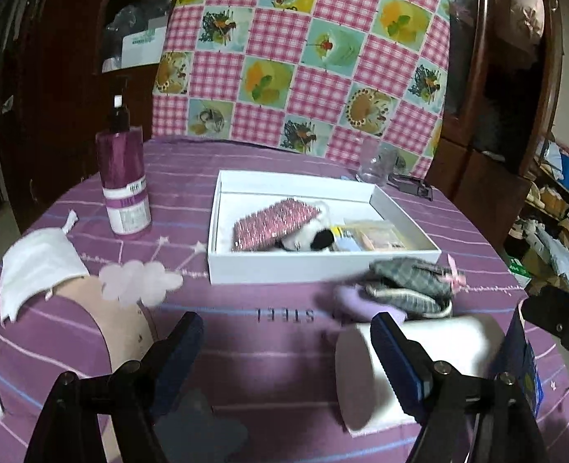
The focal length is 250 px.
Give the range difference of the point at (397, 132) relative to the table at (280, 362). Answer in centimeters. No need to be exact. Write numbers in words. Thirty-eight centimetres
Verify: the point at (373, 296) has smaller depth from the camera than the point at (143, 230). Yes
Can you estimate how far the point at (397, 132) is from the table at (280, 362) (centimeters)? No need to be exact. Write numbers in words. Fifty-nine centimetres
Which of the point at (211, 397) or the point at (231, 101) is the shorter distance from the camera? The point at (211, 397)
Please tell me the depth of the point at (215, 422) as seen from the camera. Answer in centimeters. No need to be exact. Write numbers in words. Thirteen centimetres
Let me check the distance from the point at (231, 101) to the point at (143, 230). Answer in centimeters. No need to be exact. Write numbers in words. Forty-two centimetres
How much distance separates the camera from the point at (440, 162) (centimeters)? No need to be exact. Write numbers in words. Sixty-two centimetres
